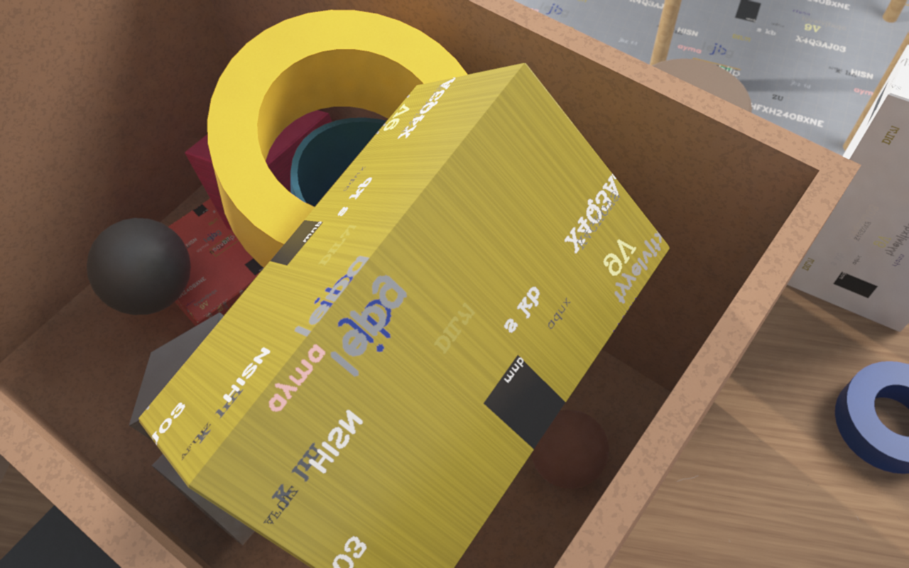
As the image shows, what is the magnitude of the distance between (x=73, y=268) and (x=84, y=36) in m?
0.154

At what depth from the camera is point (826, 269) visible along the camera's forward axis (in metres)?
0.497

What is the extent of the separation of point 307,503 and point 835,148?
4.910ft

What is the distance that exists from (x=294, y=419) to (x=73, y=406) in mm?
328

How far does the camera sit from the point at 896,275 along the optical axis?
471 mm

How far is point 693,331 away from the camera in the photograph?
0.426m

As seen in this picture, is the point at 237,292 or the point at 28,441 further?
the point at 237,292

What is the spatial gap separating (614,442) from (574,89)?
0.218 metres

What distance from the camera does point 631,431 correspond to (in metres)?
0.475

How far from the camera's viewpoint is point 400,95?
0.367 m

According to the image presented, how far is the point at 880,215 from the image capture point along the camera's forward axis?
44.3 cm

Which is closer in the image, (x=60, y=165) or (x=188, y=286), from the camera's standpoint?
(x=60, y=165)

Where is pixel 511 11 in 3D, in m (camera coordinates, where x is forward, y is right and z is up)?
(0.347, 0.024, 0.116)

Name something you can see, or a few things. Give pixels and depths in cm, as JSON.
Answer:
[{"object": "ball", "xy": [138, 266], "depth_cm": 44.9}]

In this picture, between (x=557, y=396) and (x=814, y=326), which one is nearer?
(x=557, y=396)

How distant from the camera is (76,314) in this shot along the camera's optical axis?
0.527 meters

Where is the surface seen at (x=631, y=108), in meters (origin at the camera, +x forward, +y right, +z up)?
(0.336, 0.073, 0.072)

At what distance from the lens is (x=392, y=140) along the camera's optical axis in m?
0.288
